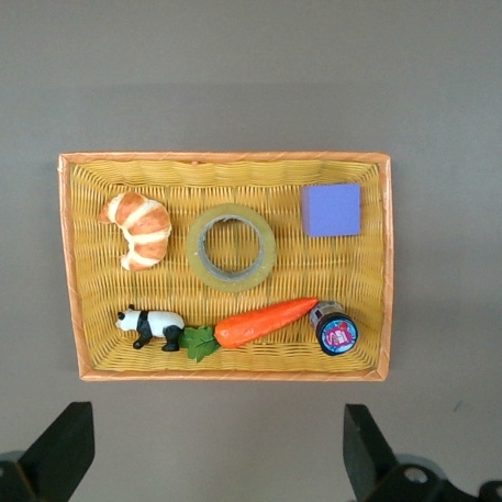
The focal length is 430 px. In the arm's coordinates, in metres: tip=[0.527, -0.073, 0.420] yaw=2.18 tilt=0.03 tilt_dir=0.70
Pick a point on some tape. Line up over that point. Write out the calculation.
Tape: pixel (223, 280)
Spot straight below the gripper: (236, 281)
Gap right in the image ≈ -0.017 m
Gap up in the image ≈ 0.001 m
Image right, in the arm's axes = (cos(yaw), sin(yaw)) = (cos(2.18), sin(2.18)) = (-0.572, 0.820)
Image up, in the arm's axes = (-sin(yaw), cos(yaw)) = (-0.820, -0.572)
Move = gap right × image right + gap up × image up = -0.017 × (-0.572, 0.820) + 0.001 × (-0.820, -0.572) = (0.009, -0.015) m
New position = tip + move = (0.527, -0.073) + (0.009, -0.015) = (0.536, -0.088) m
Distance to move = √(0.009² + (-0.015)²) = 0.017 m
Lined up before the move (within 0.02 m)? 0.017 < 0.02, so yes
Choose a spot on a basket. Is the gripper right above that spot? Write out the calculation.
Basket: pixel (347, 269)
Spot straight below the gripper: (236, 281)
Gap right in the image ≈ 0.150 m
Gap up in the image ≈ 0.009 m
Image right, in the arm's axes = (cos(yaw), sin(yaw)) = (cos(2.18), sin(2.18)) = (-0.572, 0.820)
Image up, in the arm's axes = (-sin(yaw), cos(yaw)) = (-0.820, -0.572)
Move = gap right × image right + gap up × image up = 0.150 × (-0.572, 0.820) + 0.009 × (-0.820, -0.572) = (-0.093, 0.118) m
New position = tip + move = (0.527, -0.073) + (-0.093, 0.118) = (0.434, 0.045) m
Distance to move = √((-0.093)² + 0.118²) = 0.150 m
Lined up (within 0.02 m)? 0.150 ≥ 0.02, so no
